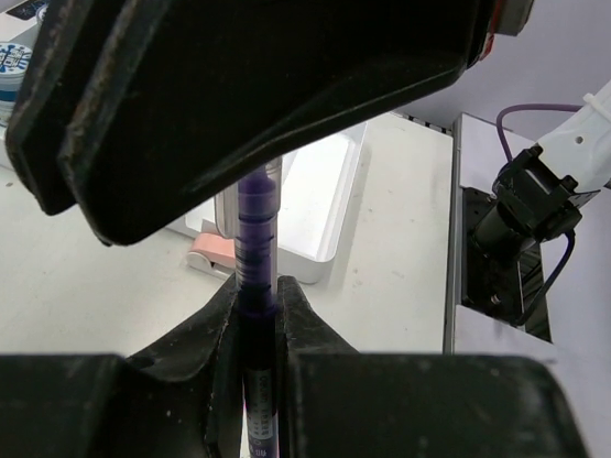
Prompt: Okay, how far behind the thin purple pen @ (255,298) does pixel (606,308) sit? (in millimeters)
If something is missing from the image, reply "N/A".
Response: 455 millimeters

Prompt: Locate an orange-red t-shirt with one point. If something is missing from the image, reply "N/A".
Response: N/A

Prompt: What distance separates the pink eraser from the camera? (in millimeters)
If something is missing from the image, reply "N/A".
Response: 410 millimeters

Prompt: Let me know whether the tray @ (322,205) is farther from the camera than 1000 millimeters. If something is missing from the image, reply "N/A".
Response: no

